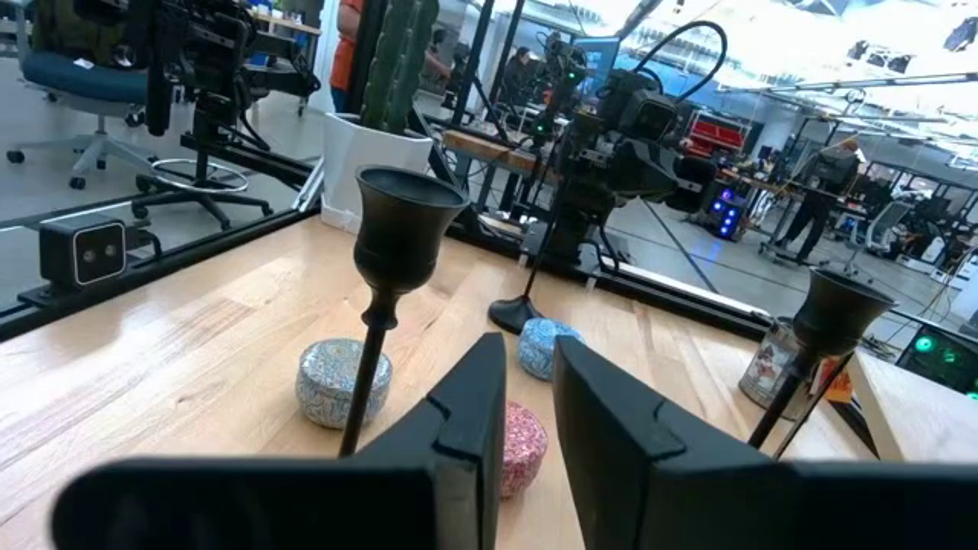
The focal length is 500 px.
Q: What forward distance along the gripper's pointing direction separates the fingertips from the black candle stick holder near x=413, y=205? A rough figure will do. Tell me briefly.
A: Still 3 centimeters.
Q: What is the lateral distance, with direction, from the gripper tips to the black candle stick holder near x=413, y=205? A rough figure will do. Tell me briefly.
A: For the black candle stick holder near x=413, y=205: 3 centimeters left.
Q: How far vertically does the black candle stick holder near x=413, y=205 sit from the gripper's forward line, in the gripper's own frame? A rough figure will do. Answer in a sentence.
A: It's 3 centimeters up.
